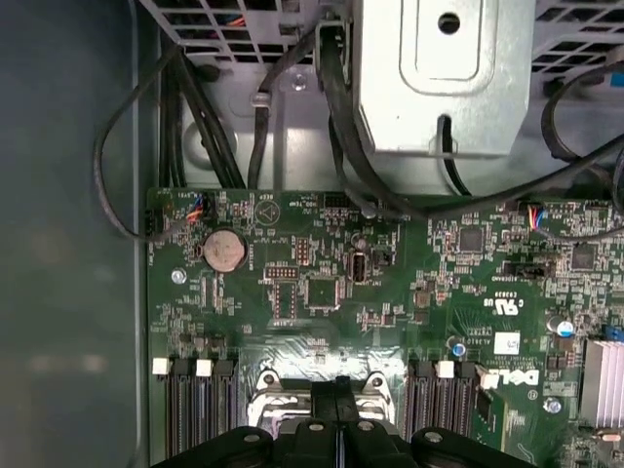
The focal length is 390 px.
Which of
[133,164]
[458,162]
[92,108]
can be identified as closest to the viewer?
[92,108]

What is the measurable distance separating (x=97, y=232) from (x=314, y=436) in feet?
0.373

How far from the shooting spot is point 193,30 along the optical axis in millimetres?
156

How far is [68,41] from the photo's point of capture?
13.1 centimetres

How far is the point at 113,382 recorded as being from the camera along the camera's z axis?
0.169m

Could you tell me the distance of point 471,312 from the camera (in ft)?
0.645

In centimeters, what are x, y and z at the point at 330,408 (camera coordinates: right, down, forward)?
(0.7, 5.6, 12.6)

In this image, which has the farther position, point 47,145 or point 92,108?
point 92,108

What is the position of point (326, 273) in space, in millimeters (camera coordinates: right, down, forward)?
(8, 18, 195)

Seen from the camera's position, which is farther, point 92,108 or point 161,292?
point 161,292

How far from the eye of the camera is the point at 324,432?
102 mm

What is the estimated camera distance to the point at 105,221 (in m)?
0.159

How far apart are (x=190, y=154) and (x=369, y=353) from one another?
0.140m

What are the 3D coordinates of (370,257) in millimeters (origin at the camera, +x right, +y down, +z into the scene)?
(30, 10, 193)

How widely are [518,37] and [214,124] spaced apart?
0.138 m

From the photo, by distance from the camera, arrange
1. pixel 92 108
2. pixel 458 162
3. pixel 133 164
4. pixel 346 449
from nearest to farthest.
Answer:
pixel 346 449, pixel 92 108, pixel 133 164, pixel 458 162

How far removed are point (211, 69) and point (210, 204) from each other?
0.230 feet

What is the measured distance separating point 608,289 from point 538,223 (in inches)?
2.45

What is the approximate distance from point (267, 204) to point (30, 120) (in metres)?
0.102

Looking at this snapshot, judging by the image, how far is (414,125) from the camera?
10.9 centimetres

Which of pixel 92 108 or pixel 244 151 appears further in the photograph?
pixel 244 151

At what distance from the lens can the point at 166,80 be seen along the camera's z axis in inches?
7.91

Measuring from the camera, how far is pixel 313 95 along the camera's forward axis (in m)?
0.201
